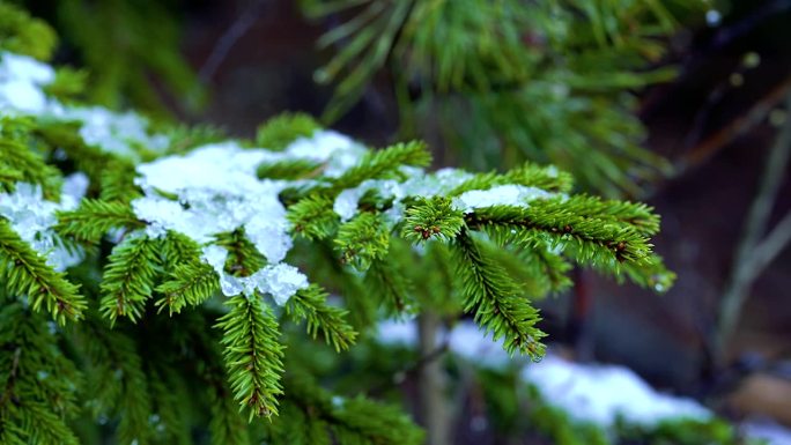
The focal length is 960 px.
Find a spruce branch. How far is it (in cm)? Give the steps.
Location: (564, 231)
Edges: (465, 215), (648, 250)
Span in the image = √((648 - 465)² + (250 - 215)²) = 186 px
Actual span ≈ 7.5 cm
Distance = focal length × actual span / span in the image = 960 × 7.5 / 186 = 38.7 cm
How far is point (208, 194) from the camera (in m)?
0.47
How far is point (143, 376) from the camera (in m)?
0.46
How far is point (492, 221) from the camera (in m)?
0.40
